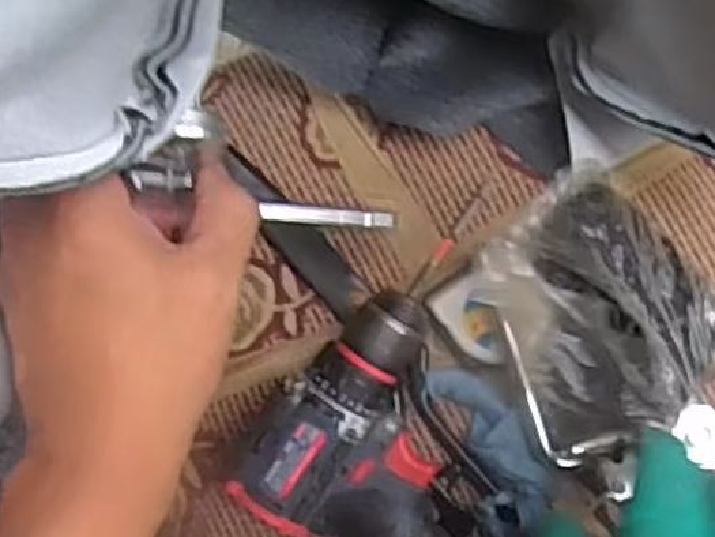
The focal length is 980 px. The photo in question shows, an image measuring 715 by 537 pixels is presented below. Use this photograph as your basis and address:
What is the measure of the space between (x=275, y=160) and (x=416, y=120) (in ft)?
0.302

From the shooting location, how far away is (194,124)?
38.8cm

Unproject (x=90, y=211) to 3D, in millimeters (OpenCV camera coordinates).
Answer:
(-95, -20, 360)

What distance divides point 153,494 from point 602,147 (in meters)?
0.317

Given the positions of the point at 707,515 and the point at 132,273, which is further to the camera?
the point at 707,515

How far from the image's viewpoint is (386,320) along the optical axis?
20.45 inches

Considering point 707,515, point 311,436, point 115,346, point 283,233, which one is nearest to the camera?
point 115,346

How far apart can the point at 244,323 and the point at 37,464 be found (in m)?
0.229

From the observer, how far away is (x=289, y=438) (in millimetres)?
513

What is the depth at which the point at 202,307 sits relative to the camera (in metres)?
0.372

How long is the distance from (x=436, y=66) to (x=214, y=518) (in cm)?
29.0

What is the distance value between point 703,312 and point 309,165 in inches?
9.47

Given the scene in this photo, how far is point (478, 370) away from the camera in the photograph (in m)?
0.545

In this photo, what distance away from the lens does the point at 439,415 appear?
0.553 meters

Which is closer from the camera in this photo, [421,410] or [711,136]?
[711,136]

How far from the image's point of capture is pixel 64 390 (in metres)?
0.355

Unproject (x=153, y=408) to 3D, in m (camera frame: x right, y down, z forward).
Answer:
(-0.073, 0.050, 0.358)

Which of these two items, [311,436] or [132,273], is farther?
[311,436]

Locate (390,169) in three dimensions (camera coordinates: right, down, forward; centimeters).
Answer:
(1.9, -5.8, 57.7)

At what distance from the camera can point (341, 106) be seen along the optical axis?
582 millimetres

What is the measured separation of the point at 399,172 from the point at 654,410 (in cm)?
20.4

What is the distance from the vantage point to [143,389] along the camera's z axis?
0.356m

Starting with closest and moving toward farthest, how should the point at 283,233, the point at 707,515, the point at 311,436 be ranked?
the point at 707,515 < the point at 311,436 < the point at 283,233
